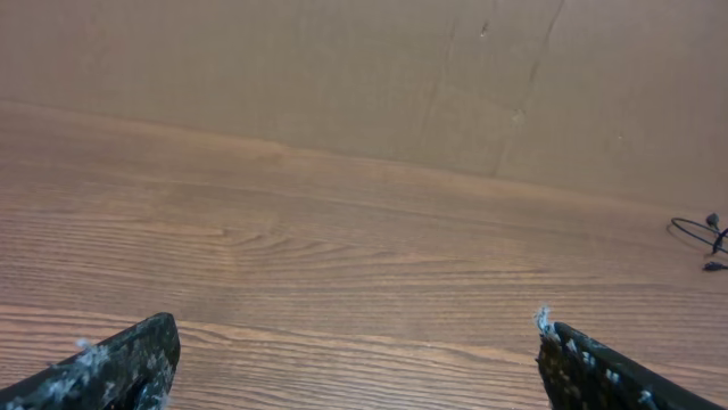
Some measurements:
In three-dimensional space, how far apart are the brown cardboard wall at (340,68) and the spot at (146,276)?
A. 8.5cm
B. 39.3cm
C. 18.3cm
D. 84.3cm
B.
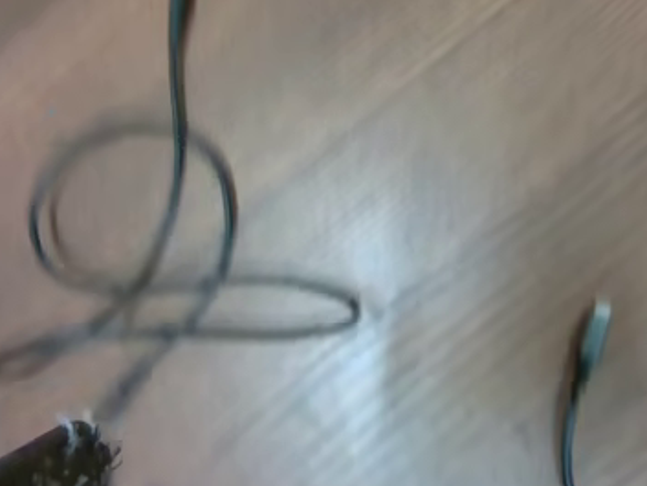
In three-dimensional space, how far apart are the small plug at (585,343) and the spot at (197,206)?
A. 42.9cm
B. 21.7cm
B.
